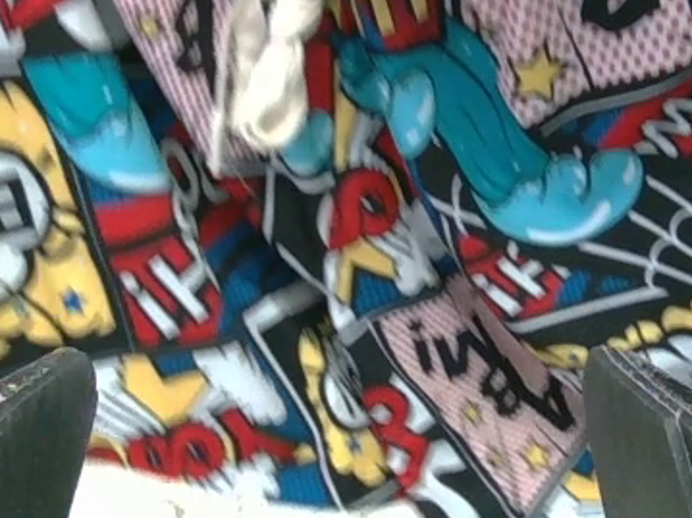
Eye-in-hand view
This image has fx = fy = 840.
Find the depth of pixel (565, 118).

Roughly 33.3 centimeters

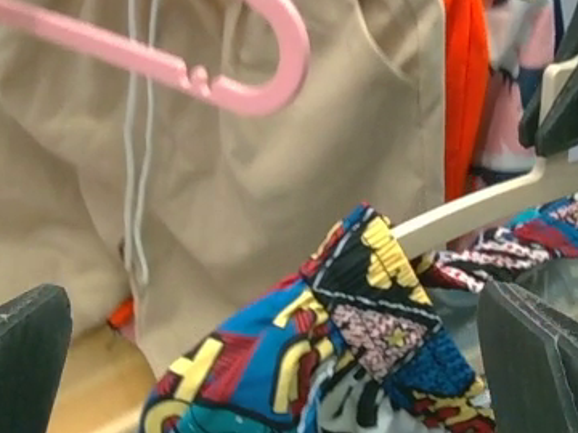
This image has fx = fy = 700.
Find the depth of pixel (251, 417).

Roughly 28.0 centimeters

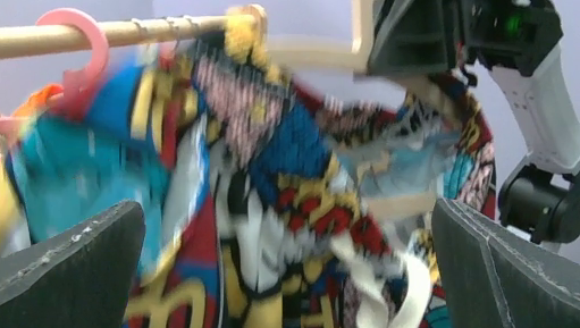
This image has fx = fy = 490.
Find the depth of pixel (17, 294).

Roughly 8.5 centimeters

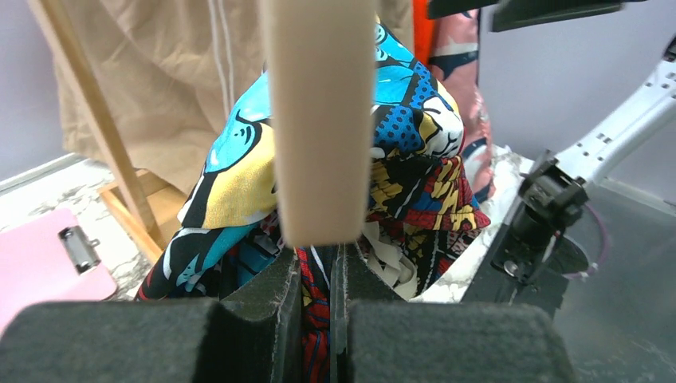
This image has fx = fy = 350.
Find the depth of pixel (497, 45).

Roughly 75.1 centimeters

